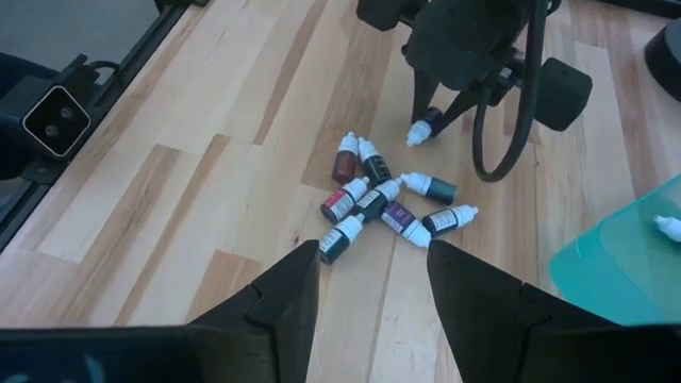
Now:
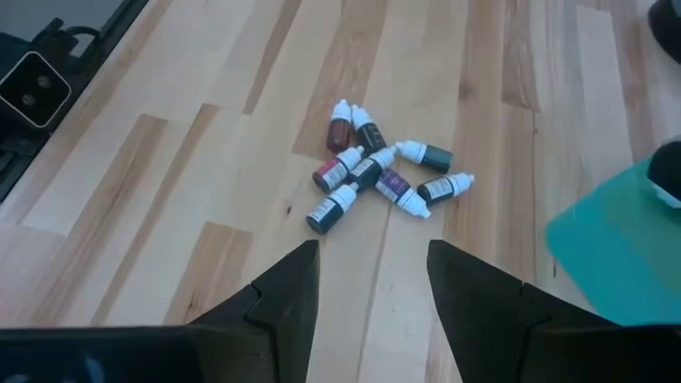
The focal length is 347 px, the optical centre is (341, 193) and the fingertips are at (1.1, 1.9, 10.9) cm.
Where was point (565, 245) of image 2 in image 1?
[569, 278]
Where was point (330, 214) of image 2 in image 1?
[337, 244]
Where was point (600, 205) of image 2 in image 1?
[603, 241]
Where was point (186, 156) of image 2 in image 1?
[198, 186]
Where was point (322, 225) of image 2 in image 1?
[329, 255]
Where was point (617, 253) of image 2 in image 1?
[621, 289]
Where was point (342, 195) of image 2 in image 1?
[348, 226]
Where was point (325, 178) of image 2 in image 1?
[332, 209]
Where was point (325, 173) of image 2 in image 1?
[332, 205]
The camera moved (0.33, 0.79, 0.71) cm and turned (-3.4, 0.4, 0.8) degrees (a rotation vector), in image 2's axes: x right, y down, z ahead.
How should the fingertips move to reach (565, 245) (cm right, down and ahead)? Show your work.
Same point in image 1: (569, 278)
Lens distortion: small
Without the rotation = (569, 278) rotated by (3.4, -0.4, -0.8) degrees = (564, 253)
Disparity in y = 253 - 245 = 8 px, too small to triangulate
Depth: about 26.1 cm
Right of the camera: about 17.1 cm
Down from the camera: about 3.9 cm
Offset = (right, down, depth) - fingertips = (17.1, 3.9, 26.1) - (1.1, 1.9, 10.9) = (16.0, 2.0, 15.2) cm
Is that point where the fingertips would close? no
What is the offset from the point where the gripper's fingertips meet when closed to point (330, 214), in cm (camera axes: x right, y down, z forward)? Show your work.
Same point in image 1: (337, 244)
Lens distortion: small
Without the rotation = (337, 244) rotated by (3.4, -0.4, -0.8) degrees = (335, 223)
Disparity in y = 223 - 214 = 9 px, too small to triangulate
Depth: about 25.2 cm
Right of the camera = (x - centre x) * depth / focal length = (330 - 341) * 25.2 / 347 = -0.8 cm
Down from the camera = (y - centre y) * depth / focal length = (214 - 193) * 25.2 / 347 = 1.5 cm
Offset = (right, down, depth) - fingertips = (-0.8, 1.5, 25.2) - (1.1, 1.9, 10.9) = (-1.9, -0.4, 14.3) cm
Is that point where the fingertips would close? no
